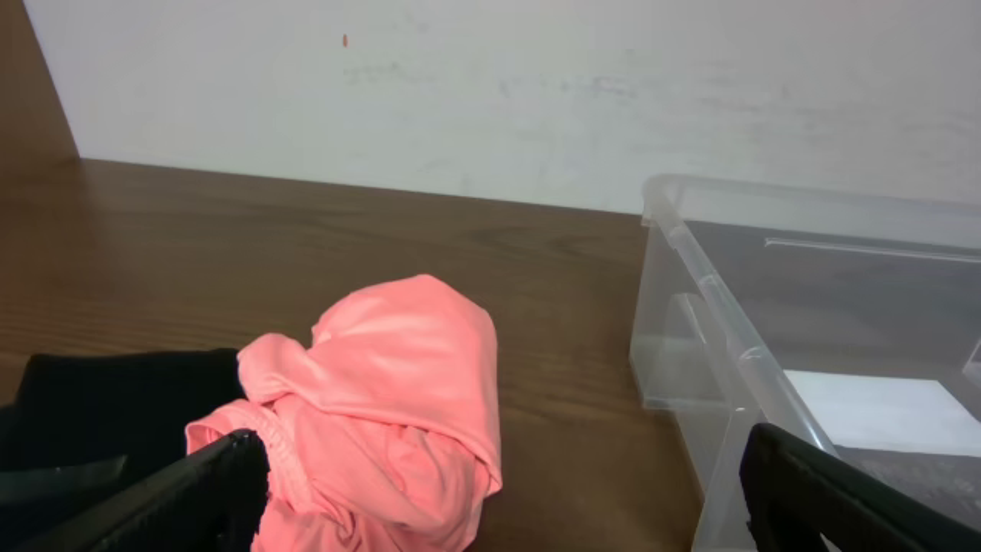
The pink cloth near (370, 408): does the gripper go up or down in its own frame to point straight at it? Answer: down
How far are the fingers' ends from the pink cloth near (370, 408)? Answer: about 172 mm
